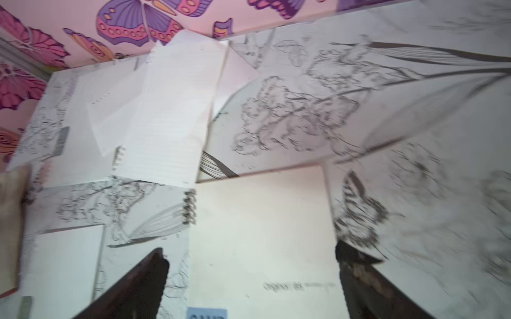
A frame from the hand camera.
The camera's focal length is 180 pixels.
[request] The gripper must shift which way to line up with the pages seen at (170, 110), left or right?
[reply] Left.
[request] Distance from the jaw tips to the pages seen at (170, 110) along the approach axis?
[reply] About 27.0 cm.
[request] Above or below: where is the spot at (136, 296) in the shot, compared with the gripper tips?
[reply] Below.
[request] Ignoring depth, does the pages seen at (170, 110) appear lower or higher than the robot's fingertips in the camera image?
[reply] Higher.
